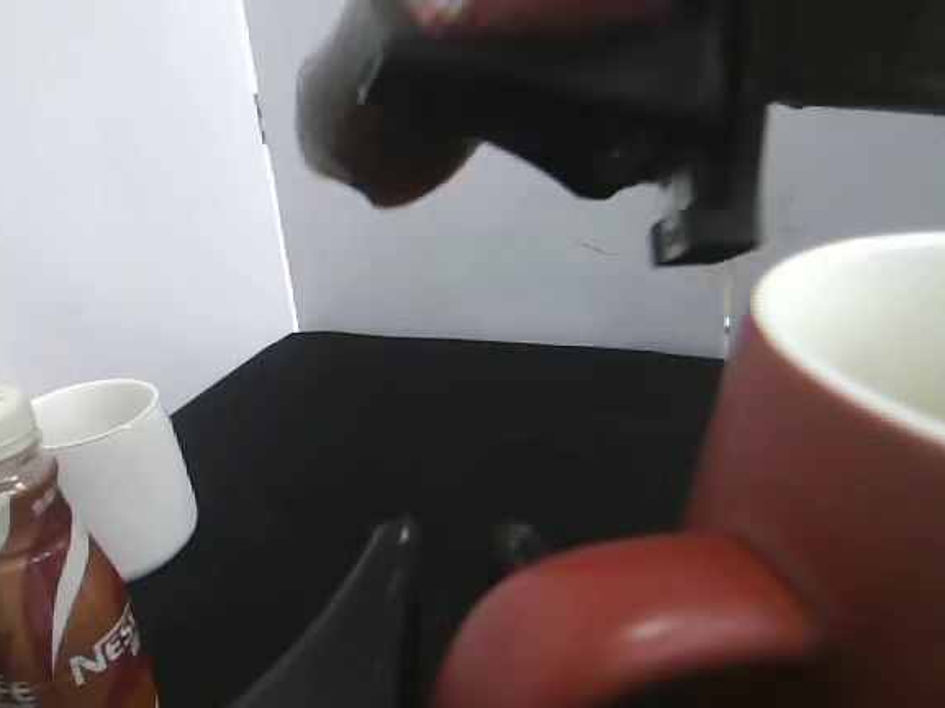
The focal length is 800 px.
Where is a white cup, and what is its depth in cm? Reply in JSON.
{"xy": [117, 467], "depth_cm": 42.3}
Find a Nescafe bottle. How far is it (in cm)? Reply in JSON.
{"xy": [35, 631], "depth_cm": 29.0}
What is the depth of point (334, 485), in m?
0.515
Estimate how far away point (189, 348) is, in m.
0.652
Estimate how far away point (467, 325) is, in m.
0.728
